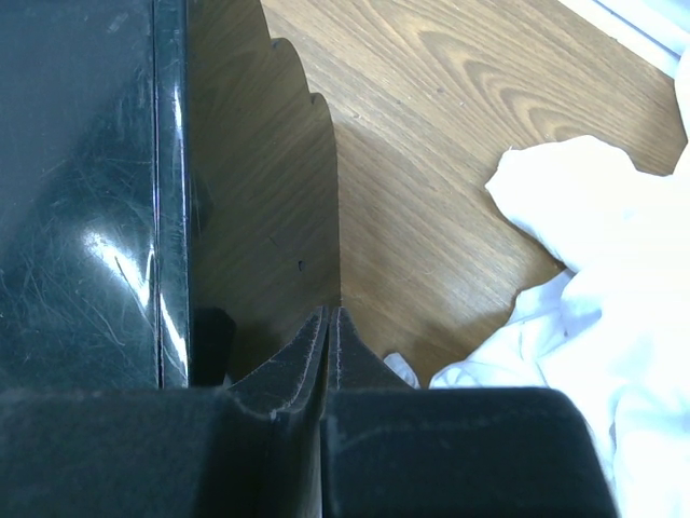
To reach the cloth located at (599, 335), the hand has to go right.
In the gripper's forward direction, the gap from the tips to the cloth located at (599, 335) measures 15 mm.
